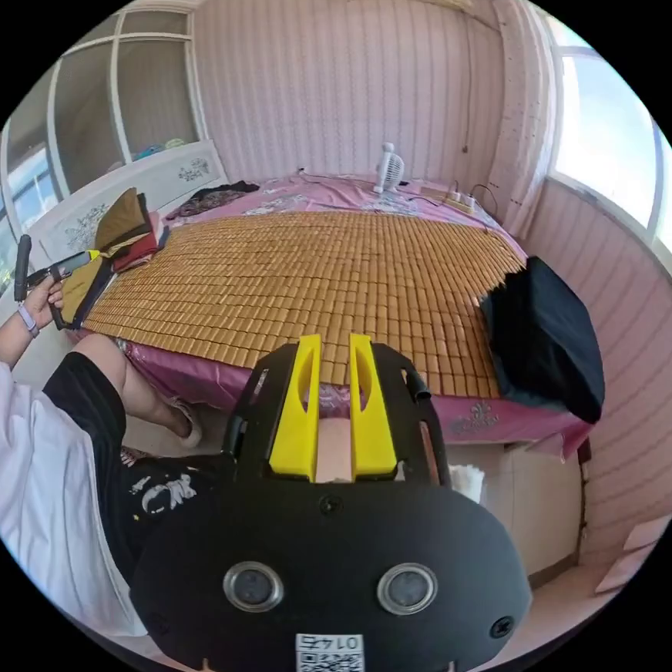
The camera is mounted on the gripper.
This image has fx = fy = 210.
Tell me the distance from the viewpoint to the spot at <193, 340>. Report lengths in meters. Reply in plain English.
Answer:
The estimated depth of the spot at <193, 340> from the camera is 0.455 m.
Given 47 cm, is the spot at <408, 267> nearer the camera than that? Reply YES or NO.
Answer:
NO
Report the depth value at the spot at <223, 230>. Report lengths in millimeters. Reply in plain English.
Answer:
Looking through the camera, the spot at <223, 230> is about 894 mm away.
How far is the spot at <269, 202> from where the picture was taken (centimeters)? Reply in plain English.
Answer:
In this image, the depth of the spot at <269, 202> is roughly 115.8 cm.
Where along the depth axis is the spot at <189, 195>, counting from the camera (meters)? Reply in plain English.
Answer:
The spot at <189, 195> sits 1.358 m from the camera.
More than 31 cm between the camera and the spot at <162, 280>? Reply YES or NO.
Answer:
YES
